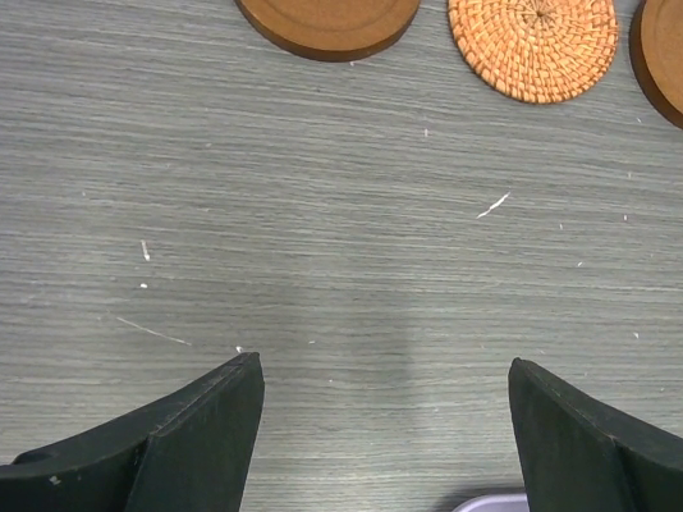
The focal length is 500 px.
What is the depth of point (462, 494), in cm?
26.6
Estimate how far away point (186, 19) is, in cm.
26.2
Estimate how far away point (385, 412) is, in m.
0.26
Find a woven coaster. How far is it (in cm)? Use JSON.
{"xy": [542, 51], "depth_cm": 29.2}
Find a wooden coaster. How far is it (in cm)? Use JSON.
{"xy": [330, 31], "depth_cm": 26.6}
